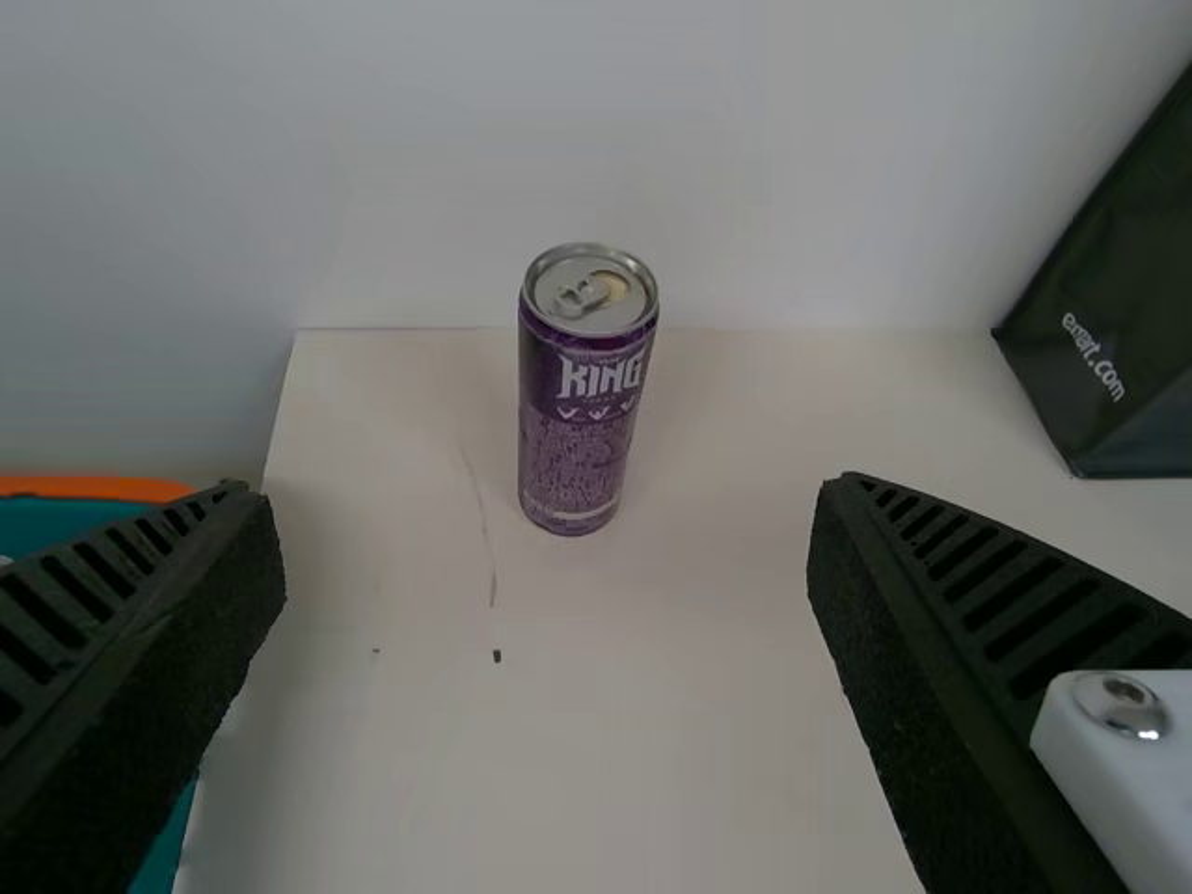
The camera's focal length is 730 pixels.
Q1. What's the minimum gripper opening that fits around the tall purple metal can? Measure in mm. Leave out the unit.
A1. 52

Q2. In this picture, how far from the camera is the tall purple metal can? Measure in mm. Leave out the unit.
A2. 286

